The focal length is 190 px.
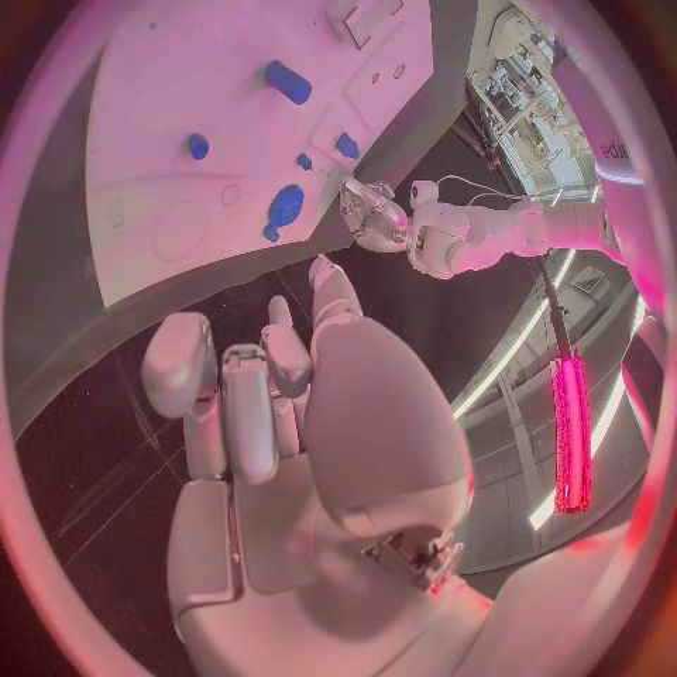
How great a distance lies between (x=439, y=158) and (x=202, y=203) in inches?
32.22

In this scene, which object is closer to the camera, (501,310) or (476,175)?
(476,175)

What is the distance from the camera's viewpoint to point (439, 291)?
0.934 m

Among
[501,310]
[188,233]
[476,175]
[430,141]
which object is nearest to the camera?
[188,233]

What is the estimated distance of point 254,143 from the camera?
13.1 cm

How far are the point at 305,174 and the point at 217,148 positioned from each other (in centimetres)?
15.5

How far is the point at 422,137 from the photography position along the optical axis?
0.384 m

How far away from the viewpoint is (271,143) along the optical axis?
0.491ft

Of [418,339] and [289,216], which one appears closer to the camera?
[289,216]

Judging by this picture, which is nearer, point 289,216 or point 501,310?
point 289,216

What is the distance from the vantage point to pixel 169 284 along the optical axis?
0.583 feet

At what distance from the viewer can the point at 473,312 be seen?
928 millimetres

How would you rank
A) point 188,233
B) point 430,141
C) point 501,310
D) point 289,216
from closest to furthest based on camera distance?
point 188,233
point 289,216
point 430,141
point 501,310

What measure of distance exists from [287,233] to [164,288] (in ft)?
0.742

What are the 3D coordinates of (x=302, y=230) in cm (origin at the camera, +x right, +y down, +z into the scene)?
(-6.1, -18.0, 37.2)

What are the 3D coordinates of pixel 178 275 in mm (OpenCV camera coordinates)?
(-186, -60, 181)

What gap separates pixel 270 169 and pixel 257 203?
4.2 cm

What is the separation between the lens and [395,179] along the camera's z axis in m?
0.545

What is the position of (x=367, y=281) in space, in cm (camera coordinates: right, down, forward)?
(18.7, -23.7, 96.9)

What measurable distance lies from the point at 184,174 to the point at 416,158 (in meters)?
0.688

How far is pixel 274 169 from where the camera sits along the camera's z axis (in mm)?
187

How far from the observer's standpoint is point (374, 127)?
236mm

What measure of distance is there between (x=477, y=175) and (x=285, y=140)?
835mm
